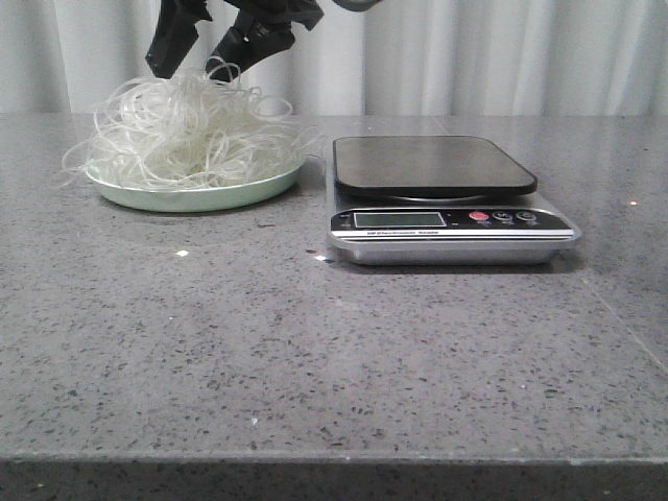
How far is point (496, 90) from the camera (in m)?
0.81
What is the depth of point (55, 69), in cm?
83.0
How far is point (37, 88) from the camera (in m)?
0.79
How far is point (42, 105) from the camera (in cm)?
80.2
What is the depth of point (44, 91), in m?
0.80
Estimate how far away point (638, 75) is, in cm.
73.9
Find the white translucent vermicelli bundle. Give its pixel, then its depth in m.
(184, 129), 0.773 m
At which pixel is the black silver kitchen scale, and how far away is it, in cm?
(460, 200), 34.2 cm
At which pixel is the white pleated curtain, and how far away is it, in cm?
(58, 57), 82.7 cm
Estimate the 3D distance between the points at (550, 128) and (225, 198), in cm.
64.5
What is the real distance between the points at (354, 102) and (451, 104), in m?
0.16
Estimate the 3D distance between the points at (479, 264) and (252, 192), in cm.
17.8
